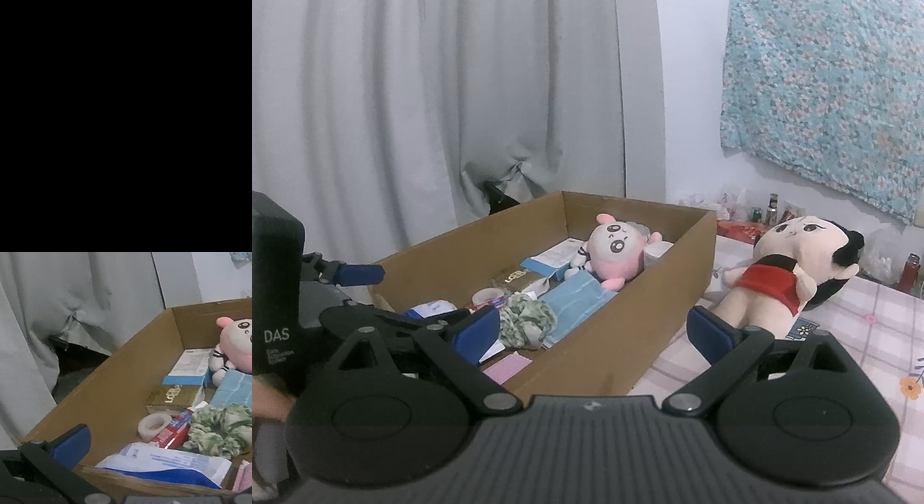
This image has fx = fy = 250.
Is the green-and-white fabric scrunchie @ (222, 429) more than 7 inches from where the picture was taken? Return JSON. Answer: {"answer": true}
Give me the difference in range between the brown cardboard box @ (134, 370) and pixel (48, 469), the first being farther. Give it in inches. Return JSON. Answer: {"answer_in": 11.5}
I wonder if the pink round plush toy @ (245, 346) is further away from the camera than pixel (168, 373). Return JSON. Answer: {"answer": false}
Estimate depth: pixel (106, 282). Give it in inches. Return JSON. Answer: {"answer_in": 52.2}
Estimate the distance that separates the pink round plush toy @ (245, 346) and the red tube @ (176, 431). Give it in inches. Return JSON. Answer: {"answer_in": 7.1}
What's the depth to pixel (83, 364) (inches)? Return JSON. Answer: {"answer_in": 65.2}
